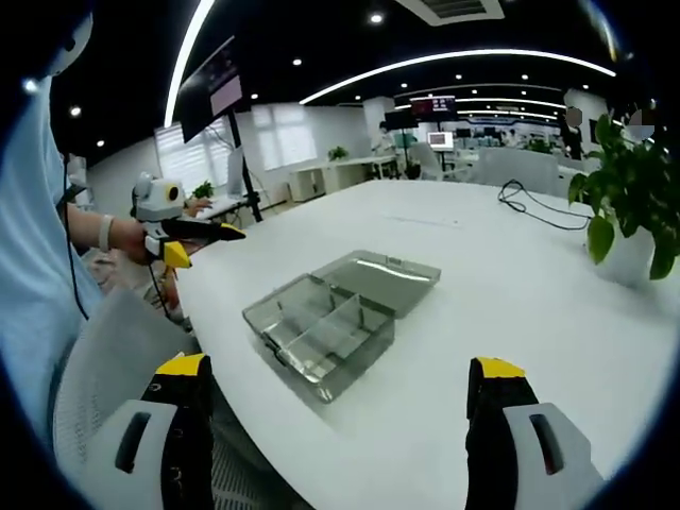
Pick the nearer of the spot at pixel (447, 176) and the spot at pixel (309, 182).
The spot at pixel (447, 176) is nearer.
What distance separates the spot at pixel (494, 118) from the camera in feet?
It's roughly 13.1 ft from the lens.
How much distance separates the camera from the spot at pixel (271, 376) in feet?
0.7 ft, roughly.
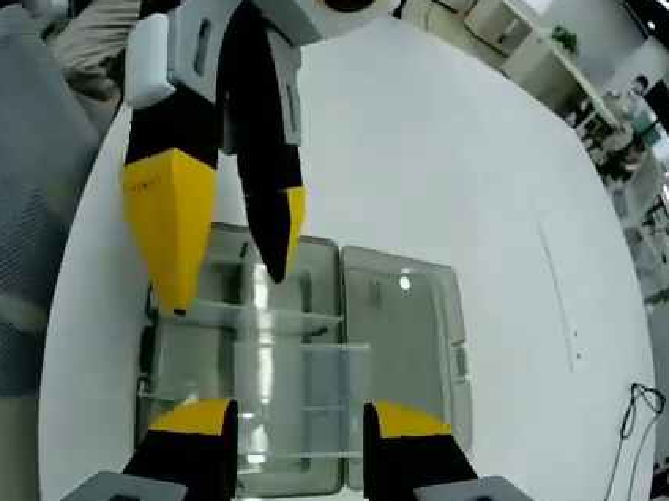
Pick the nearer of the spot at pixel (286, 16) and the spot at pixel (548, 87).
The spot at pixel (286, 16) is nearer.
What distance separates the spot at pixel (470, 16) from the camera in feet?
It's roughly 11.1 ft from the lens.
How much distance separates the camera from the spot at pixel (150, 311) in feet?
0.5 ft, roughly.
